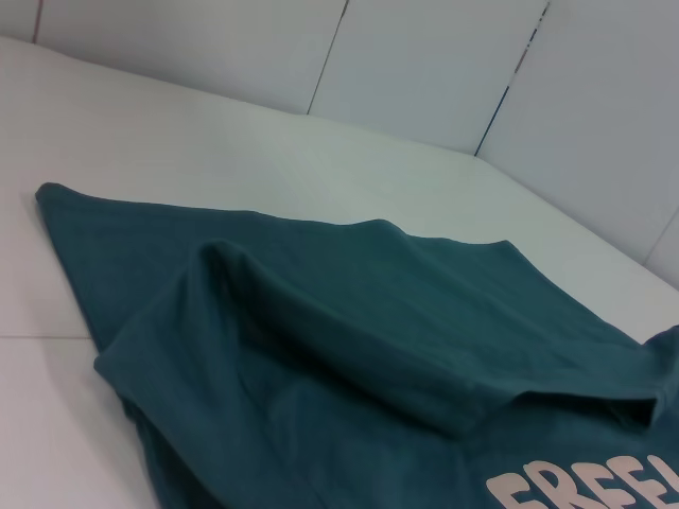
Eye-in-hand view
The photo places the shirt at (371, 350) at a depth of 36 cm.
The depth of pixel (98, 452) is 29 cm.
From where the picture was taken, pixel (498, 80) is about 116 cm away.
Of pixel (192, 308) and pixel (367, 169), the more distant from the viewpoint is pixel (367, 169).
